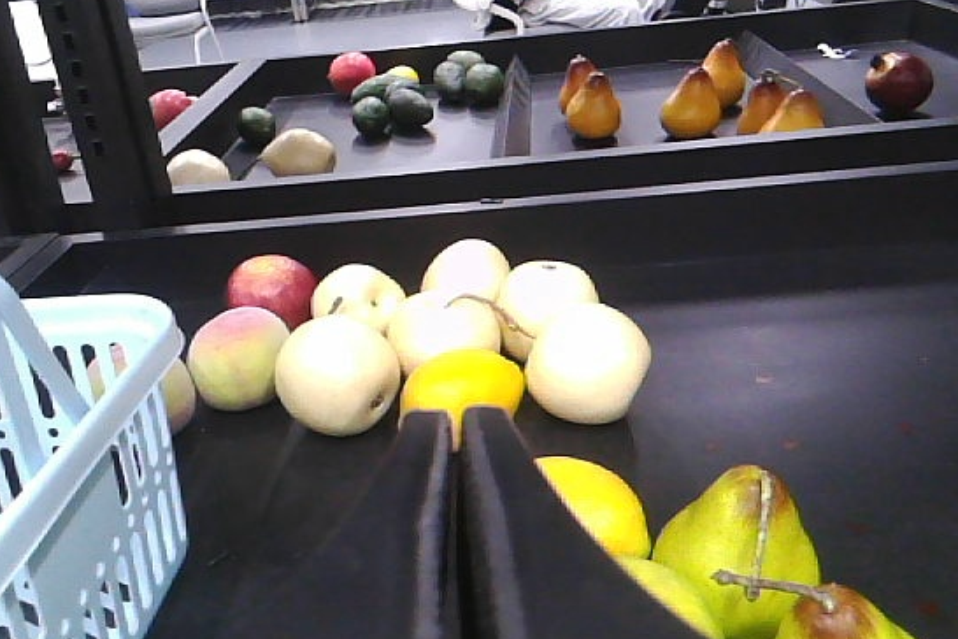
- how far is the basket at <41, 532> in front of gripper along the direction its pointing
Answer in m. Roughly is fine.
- 0.17 meters.
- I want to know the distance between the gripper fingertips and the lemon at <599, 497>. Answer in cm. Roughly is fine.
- 34 centimeters.
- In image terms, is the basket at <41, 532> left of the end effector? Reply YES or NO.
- YES.
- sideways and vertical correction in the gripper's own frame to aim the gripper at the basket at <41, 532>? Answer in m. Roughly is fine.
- 0.15 meters to the left; 0.14 meters down.
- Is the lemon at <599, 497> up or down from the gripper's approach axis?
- Down.
